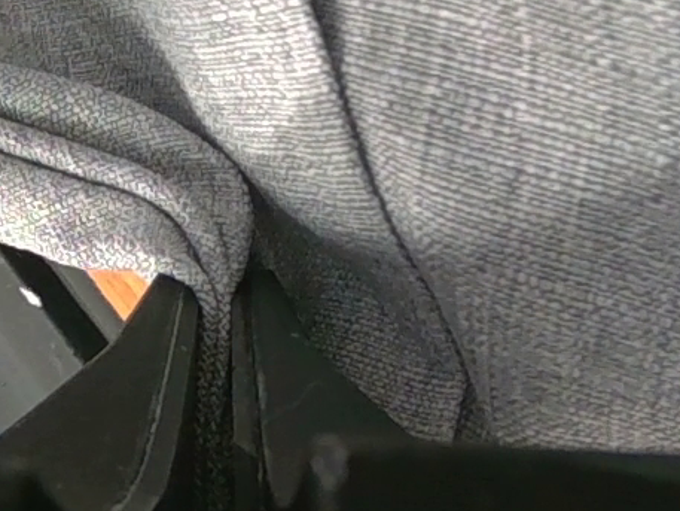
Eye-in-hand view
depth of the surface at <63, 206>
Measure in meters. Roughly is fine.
0.14m.
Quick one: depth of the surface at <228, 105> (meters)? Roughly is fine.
0.13m.
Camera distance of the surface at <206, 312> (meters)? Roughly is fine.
0.12m.
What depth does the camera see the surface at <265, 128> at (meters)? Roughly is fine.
0.13m.
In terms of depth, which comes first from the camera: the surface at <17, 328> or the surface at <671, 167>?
The surface at <671, 167>.
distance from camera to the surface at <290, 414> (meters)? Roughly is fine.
0.09m.
